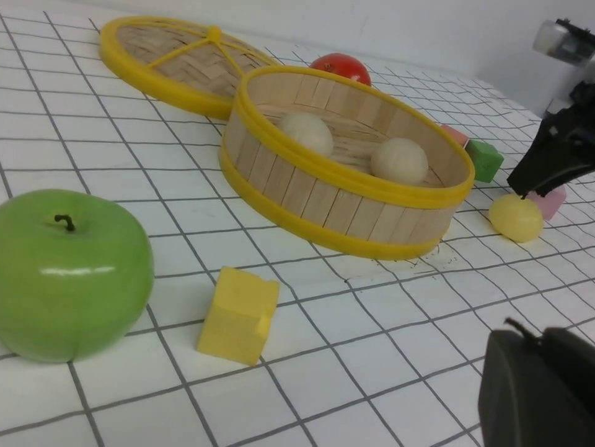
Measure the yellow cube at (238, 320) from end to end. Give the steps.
True size ≈ 4.8 cm
Opposite edges: (226, 358), (253, 274)
Apparent size = √((253 − 226)² + (358 − 274)²) = 88 px
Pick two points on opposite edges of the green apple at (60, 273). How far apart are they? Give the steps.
True size ≈ 7.9 cm
Opposite edges: (60, 189), (60, 362)
Apparent size = 362 − 189 = 173 px
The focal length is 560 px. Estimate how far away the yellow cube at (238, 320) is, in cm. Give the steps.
Distance from the camera = focal length × true size / apparent size = 560 × 4.8 / 88 = 30.5 cm
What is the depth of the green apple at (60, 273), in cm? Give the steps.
Distance from the camera = focal length × true size / apparent size = 560 × 7.9 / 173 = 25.6 cm
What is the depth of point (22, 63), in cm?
48.3
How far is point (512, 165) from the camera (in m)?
0.757
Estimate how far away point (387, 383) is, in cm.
33.5
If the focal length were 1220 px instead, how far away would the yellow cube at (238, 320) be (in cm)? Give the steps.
Distance from the camera = focal length × true size / apparent size = 1220 × 4.8 / 88 = 66.5 cm
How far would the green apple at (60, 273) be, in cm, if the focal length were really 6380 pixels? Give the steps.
Distance from the camera = focal length × true size / apparent size = 6380 × 7.9 / 173 = 291.3 cm
